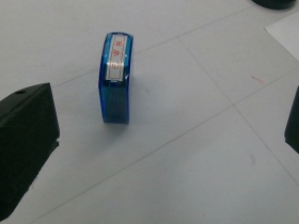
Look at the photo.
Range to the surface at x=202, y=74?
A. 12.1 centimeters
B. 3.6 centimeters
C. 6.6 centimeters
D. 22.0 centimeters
D.
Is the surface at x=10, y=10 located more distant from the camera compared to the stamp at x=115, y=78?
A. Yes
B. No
A.
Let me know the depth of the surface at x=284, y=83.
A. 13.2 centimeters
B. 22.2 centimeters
B.
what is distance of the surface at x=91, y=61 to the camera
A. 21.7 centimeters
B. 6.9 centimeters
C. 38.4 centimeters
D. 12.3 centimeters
A.
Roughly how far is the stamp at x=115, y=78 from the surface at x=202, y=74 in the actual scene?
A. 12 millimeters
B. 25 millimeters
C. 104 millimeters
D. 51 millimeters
C.
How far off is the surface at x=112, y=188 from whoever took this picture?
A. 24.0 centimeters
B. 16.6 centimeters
B.
